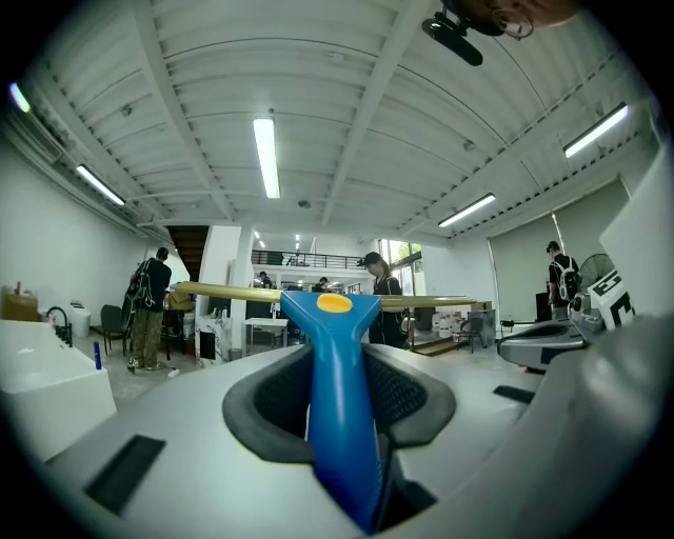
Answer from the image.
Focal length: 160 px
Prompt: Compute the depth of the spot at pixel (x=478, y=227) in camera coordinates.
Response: roughly 3480 mm

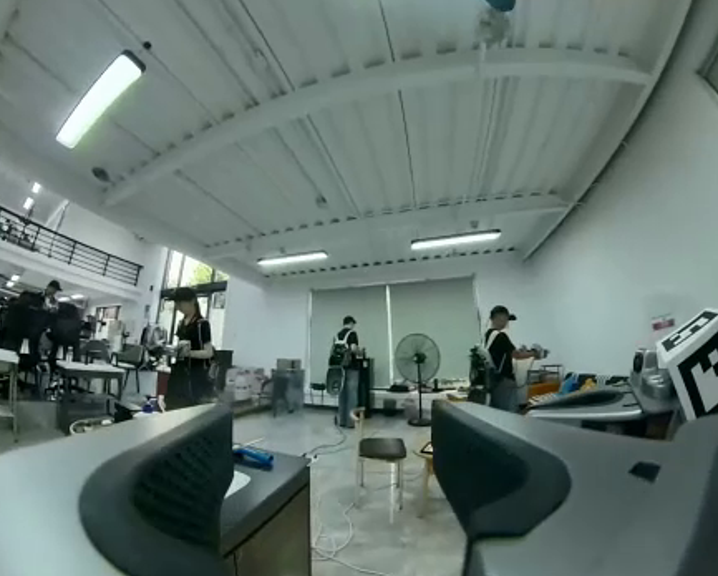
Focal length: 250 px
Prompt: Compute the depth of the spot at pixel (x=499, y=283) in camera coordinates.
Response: roughly 4835 mm

